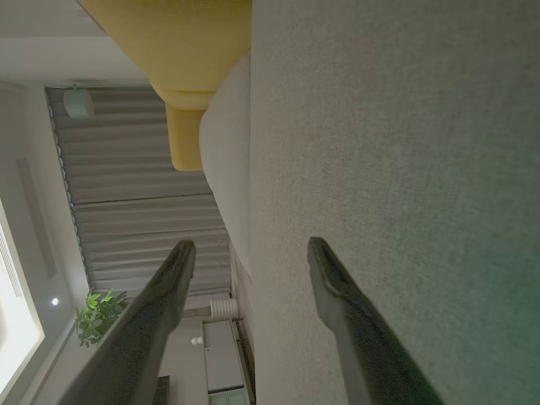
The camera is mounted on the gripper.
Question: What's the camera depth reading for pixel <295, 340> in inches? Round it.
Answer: 9in

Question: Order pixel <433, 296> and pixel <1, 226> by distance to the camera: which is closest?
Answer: pixel <433, 296>

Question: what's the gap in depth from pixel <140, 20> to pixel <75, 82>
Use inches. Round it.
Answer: 92in

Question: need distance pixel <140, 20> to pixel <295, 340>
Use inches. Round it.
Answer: 23in

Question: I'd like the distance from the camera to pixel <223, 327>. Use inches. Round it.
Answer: 116in

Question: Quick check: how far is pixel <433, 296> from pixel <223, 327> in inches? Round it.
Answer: 126in

